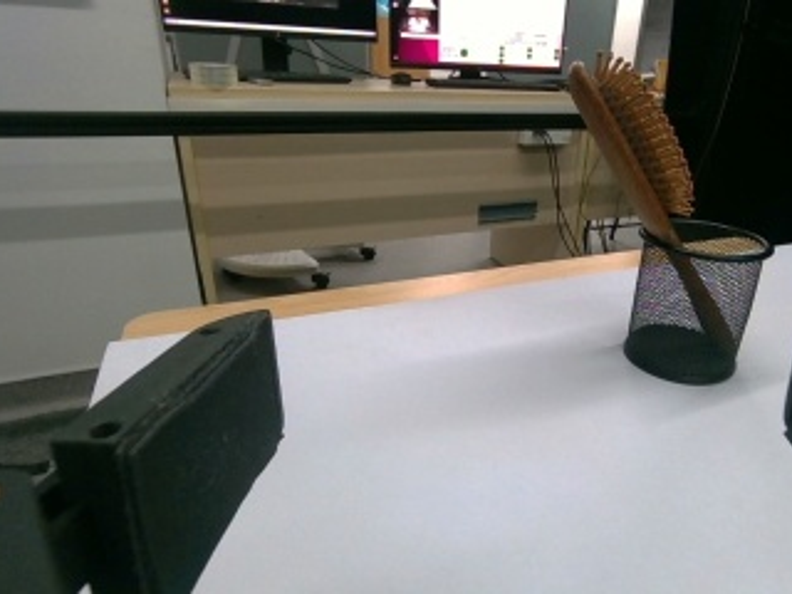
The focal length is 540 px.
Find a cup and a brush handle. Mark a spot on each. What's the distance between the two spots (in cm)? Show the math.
Cup: at (701, 275), depth: about 35.1 cm
Brush handle: at (605, 129), depth: about 32.9 cm
Difference in the image plane: about 11.2 cm
Depth difference = 35.1 - 32.9 = 2.2 cm
Straight-line distance = sqrt(difference in the image plane^2 + depth difference^2) = sqrt(11.2^2 + 2.2^2) = 11.4 cm
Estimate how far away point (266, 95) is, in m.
1.271
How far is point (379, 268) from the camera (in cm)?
222.9
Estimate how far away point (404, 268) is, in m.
2.239
